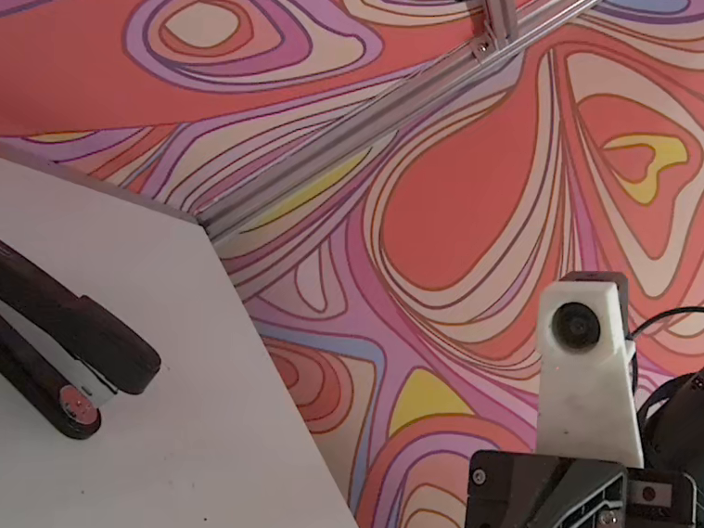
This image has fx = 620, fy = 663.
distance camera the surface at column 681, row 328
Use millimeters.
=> It's about 710 mm away.
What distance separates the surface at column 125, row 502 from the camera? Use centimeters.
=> The depth is 48.9 cm.
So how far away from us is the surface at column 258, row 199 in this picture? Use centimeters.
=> I'd estimate 90.4 cm.
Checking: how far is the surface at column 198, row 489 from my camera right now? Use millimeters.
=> 560 mm, roughly.
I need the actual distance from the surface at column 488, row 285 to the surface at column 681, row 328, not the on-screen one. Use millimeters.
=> About 256 mm apart.
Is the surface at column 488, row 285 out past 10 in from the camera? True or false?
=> true
